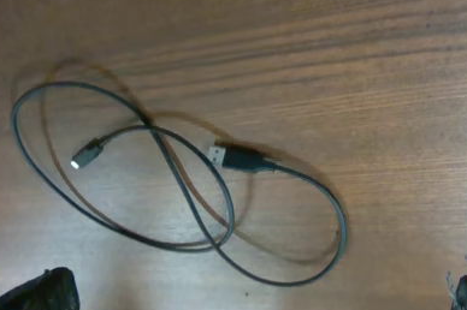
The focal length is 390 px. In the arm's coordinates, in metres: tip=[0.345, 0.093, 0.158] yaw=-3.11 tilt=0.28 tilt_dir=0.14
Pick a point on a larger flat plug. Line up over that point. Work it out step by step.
Larger flat plug: pixel (236, 159)
Going straight down, the gripper lands at: (344, 90)
Gap right in the image ≈ -0.069 m
Gap up in the image ≈ -0.054 m
Image right, in the arm's axes = (cos(yaw), sin(yaw)) = (cos(-3.11), sin(-3.11)) = (-1.000, -0.032)
Image up, in the arm's axes = (-sin(yaw), cos(yaw)) = (0.032, -1.000)
Move = gap right × image right + gap up × image up = -0.069 × (-1.000, -0.032) + (-0.054) × (0.032, -1.000) = (0.067, 0.056) m
New position = tip + move = (0.345, 0.093) + (0.067, 0.056) = (0.412, 0.149) m
Distance to move = √(0.067² + 0.056²) = 0.087 m
Lined up already (within 0.02 m)? 0.087 ≥ 0.02, so no
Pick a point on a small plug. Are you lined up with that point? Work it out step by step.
Small plug: pixel (84, 155)
Going straight down, the gripper lands at: (344, 90)
Gap right in the image ≈ -0.203 m
Gap up in the image ≈ -0.072 m
Image right, in the arm's axes = (cos(yaw), sin(yaw)) = (cos(-3.11), sin(-3.11)) = (-1.000, -0.032)
Image up, in the arm's axes = (-sin(yaw), cos(yaw)) = (0.032, -1.000)
Move = gap right × image right + gap up × image up = -0.203 × (-1.000, -0.032) + (-0.072) × (0.032, -1.000) = (0.201, 0.078) m
New position = tip + move = (0.345, 0.093) + (0.201, 0.078) = (0.546, 0.171) m
Distance to move = √(0.201² + 0.078²) = 0.216 m
Lined up (within 0.02 m)? 0.216 ≥ 0.02, so no
